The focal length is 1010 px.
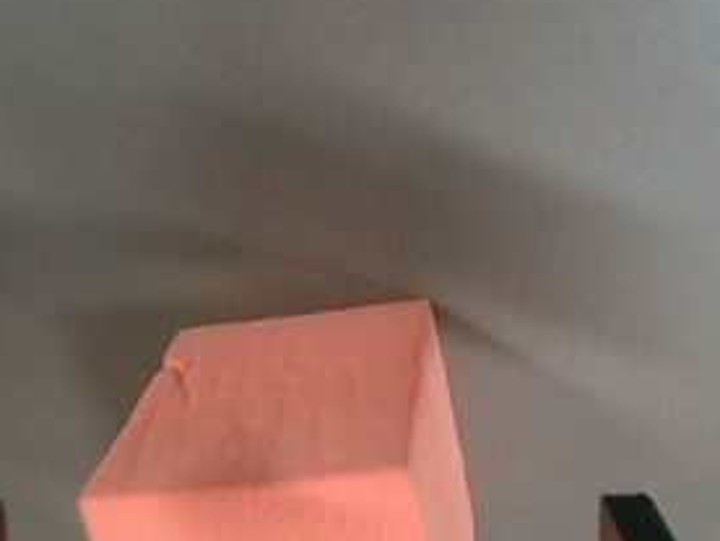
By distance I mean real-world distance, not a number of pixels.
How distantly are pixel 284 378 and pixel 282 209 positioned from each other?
0.040 meters

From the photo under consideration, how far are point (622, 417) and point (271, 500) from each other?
96mm

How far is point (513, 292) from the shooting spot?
0.747 feet

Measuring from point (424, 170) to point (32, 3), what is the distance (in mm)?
93

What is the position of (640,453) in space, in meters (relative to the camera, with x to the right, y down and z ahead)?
(0.065, 0.042, 0.240)

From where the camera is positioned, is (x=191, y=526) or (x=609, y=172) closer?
(x=191, y=526)

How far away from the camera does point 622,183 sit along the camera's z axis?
0.702 feet

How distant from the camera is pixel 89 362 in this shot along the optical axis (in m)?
0.250

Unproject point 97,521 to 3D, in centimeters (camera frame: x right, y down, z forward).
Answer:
(-4.6, 4.4, 18.4)

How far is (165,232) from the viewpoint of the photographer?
0.233m

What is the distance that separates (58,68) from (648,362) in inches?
5.82

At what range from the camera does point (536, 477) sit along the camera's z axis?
9.67 inches

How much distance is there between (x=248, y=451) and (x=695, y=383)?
106 mm

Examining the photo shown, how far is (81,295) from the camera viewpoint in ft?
0.797

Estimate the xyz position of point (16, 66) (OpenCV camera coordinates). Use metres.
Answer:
(-0.077, -0.046, 0.222)

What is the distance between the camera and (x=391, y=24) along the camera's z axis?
207mm

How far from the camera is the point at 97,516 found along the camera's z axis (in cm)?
18.3

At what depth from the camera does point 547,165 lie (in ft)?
0.704

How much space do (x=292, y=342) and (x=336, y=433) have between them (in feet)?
0.137
